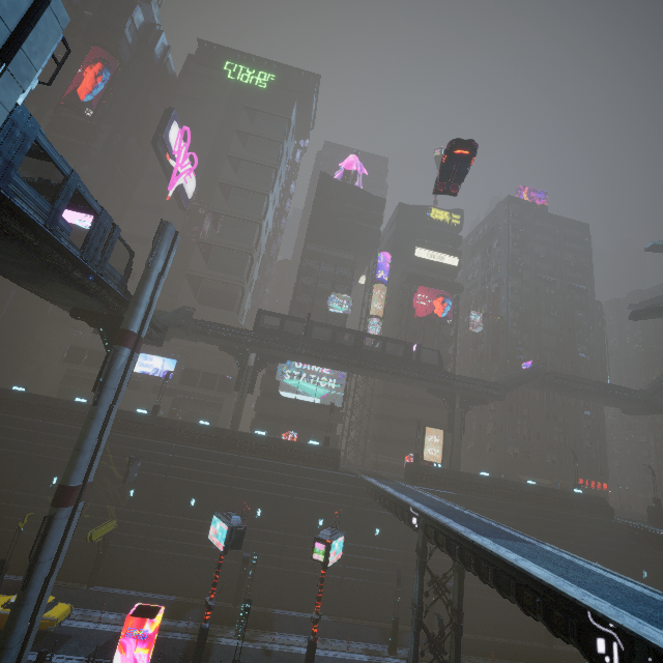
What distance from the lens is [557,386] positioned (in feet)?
138

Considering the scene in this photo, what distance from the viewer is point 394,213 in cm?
5862

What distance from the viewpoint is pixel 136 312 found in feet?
68.9

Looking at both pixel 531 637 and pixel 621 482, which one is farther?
pixel 621 482

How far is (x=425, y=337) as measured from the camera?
51906 mm

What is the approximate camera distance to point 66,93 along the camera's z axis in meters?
56.9

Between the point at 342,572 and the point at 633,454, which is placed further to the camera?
the point at 633,454

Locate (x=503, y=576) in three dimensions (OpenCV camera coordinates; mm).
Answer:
(6894, 9793, 13250)

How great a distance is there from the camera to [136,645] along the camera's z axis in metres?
21.9

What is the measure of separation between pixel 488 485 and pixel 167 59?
9307 cm

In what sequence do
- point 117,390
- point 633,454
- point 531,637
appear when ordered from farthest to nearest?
point 633,454, point 531,637, point 117,390

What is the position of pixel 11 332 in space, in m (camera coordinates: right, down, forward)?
(-44.08, 0.07, 45.72)

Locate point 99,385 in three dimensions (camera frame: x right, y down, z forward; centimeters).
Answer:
(-1341, 315, 1920)

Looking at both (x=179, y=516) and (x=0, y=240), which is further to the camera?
(x=179, y=516)

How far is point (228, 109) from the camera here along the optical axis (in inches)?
2448

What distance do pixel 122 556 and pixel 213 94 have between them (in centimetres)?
7272

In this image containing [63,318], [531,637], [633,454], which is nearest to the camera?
[531,637]

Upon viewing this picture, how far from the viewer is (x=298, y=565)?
30.6 meters

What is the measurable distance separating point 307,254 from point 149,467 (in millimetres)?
35559

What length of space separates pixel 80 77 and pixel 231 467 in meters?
72.1

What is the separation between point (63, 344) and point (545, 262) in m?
84.8

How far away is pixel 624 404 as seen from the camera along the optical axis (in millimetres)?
44719

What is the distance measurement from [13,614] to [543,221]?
264 feet
